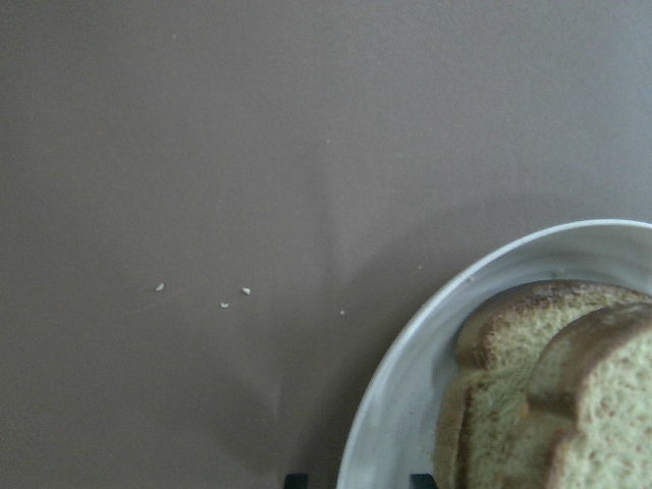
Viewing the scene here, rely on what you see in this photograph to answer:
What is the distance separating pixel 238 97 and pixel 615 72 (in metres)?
0.16

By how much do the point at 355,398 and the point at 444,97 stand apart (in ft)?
0.39

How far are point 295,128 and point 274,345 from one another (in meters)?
0.08

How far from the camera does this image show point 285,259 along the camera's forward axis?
16.7 cm

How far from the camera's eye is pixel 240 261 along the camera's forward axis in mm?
164

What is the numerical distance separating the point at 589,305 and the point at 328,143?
10.8 centimetres

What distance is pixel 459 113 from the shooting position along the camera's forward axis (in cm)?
18.4

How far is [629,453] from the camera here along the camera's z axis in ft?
0.42

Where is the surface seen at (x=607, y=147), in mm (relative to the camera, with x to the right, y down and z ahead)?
(119, -42, 199)

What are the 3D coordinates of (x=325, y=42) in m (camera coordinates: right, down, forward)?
(0.000, -0.074, 0.172)

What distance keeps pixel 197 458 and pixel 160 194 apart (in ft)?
0.29

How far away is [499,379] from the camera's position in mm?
155

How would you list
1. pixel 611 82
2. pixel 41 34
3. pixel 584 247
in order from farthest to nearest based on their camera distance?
pixel 611 82 > pixel 584 247 > pixel 41 34

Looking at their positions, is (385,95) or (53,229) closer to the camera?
(53,229)

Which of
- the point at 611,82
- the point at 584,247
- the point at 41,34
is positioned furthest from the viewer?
the point at 611,82

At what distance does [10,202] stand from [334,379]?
121 mm

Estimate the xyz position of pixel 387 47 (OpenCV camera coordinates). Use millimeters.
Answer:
(23, -75, 177)

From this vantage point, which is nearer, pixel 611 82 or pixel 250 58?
pixel 250 58

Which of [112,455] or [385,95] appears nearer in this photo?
[112,455]

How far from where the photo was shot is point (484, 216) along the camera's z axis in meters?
0.18

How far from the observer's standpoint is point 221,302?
16.2 cm

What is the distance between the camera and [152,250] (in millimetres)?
157

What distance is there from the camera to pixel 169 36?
0.16m
